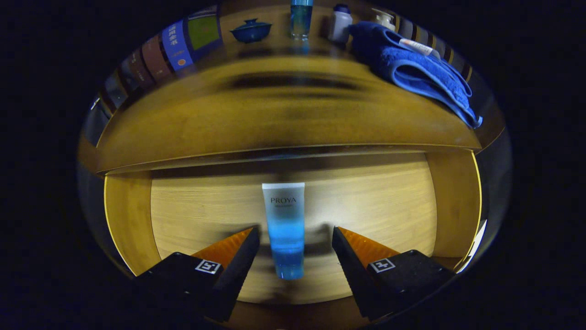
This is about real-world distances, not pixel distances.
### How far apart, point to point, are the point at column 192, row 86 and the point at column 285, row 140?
113 mm.

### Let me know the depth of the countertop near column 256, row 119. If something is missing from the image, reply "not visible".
68 mm.

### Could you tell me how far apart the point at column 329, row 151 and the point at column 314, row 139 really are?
9 mm.

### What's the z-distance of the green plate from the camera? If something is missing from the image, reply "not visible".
not visible

